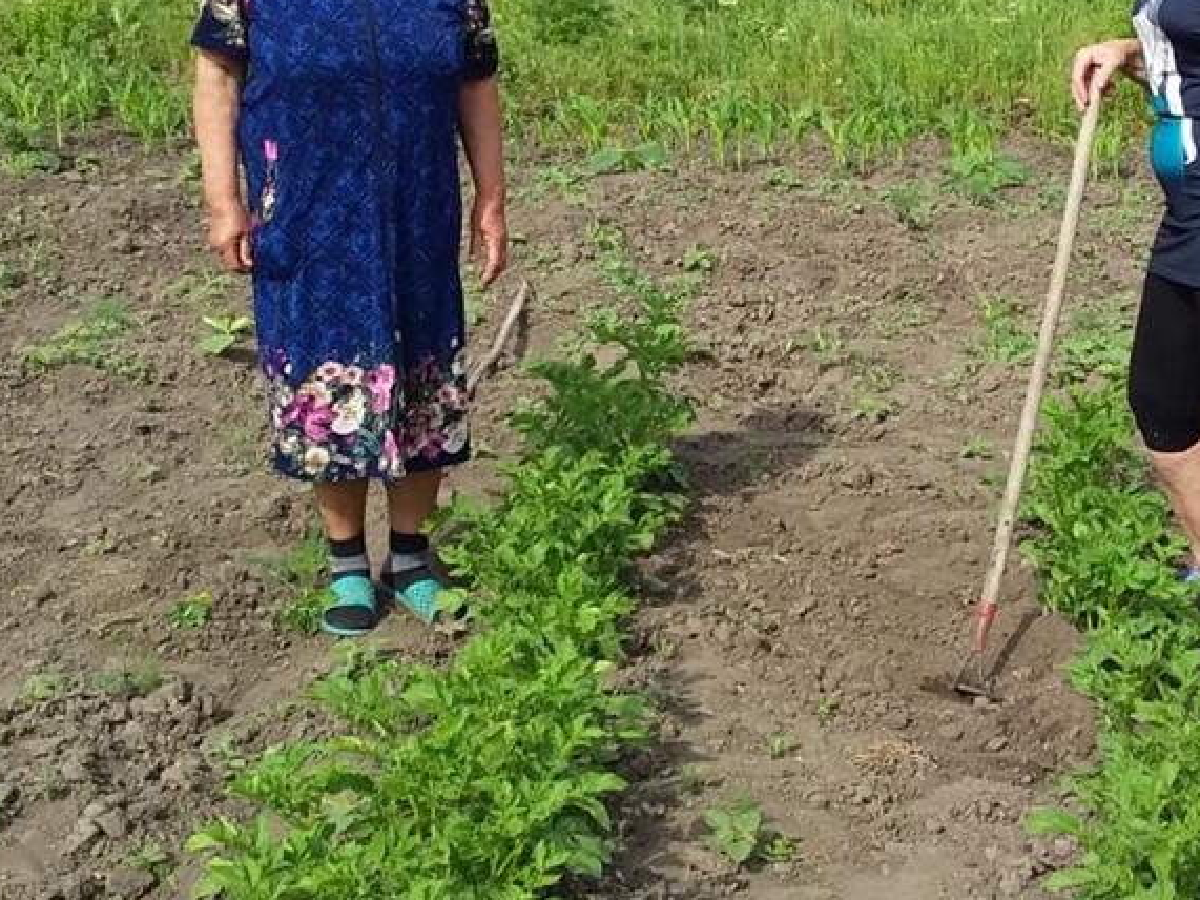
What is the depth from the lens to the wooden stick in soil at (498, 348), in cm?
585.9
